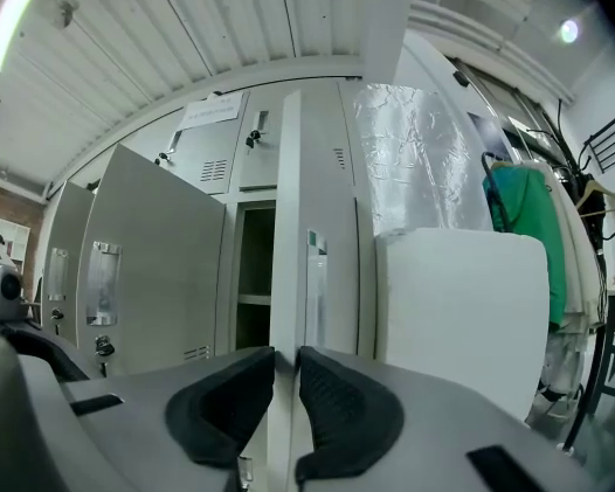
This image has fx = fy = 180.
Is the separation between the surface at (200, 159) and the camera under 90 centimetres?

Yes

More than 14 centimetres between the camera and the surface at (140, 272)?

Yes

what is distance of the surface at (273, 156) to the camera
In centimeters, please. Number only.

39.9

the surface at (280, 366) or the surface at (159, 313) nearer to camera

surface at (280, 366)

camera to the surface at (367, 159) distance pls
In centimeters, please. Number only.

39.9

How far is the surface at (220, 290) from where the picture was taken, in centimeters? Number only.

33.6

